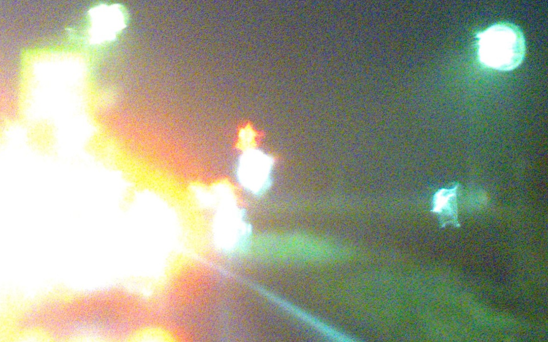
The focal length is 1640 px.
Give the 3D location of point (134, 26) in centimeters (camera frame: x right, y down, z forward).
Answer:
(-575, -595, 6767)

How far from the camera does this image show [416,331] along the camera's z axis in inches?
645

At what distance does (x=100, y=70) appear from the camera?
2668 inches

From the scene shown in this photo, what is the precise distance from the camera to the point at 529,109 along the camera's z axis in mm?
21949

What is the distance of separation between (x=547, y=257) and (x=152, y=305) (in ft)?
20.4

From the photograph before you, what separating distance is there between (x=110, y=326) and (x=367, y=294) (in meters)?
5.26

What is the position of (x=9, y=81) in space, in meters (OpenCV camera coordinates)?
(-10.92, -3.69, 67.29)

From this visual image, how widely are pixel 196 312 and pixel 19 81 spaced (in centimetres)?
5164

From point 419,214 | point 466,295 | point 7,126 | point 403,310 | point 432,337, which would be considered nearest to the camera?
point 432,337

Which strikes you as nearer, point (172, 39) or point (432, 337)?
point (432, 337)

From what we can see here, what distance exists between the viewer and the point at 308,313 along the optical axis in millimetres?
17551

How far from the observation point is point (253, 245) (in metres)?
33.1

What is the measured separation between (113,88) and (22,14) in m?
4.80

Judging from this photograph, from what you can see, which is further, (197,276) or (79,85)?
(79,85)

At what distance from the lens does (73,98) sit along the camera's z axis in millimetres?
67589

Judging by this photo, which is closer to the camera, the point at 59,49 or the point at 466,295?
the point at 466,295

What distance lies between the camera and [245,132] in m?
70.5

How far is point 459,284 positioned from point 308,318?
17.1ft

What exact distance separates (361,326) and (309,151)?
52842mm

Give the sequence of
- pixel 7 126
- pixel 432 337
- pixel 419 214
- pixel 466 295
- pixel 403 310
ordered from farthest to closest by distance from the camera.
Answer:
1. pixel 419 214
2. pixel 7 126
3. pixel 466 295
4. pixel 403 310
5. pixel 432 337

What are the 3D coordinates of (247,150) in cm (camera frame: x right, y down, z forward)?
(-113, -85, 7002)

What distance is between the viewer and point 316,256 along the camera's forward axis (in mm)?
31345

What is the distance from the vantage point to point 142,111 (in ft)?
222
